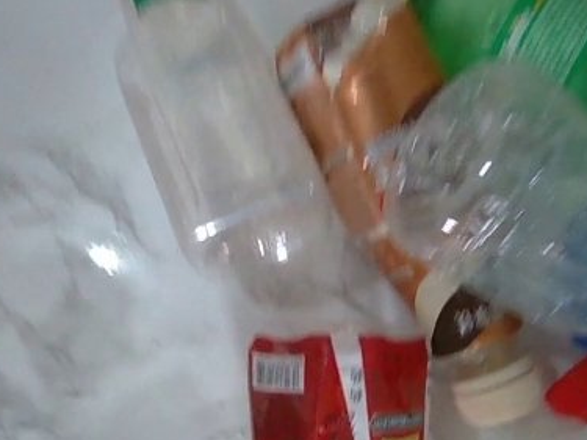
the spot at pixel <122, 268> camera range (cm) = 28
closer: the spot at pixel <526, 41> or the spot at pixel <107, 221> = spot at pixel <526, 41>
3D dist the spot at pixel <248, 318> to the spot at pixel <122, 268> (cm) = 6
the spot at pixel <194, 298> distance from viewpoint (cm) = 27
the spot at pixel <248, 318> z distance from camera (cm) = 27
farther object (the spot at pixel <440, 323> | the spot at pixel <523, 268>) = spot at pixel <440, 323>
